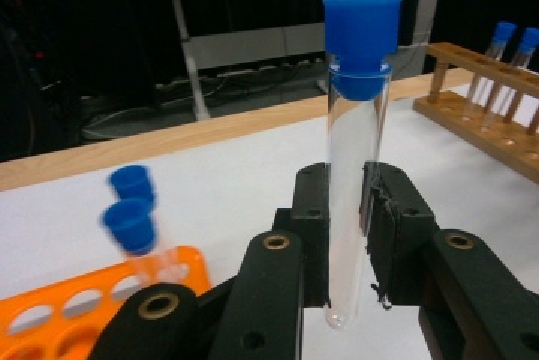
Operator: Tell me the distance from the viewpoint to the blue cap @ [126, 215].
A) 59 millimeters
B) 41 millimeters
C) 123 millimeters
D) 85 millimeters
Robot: C
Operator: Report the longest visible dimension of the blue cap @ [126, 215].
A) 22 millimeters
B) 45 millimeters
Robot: A
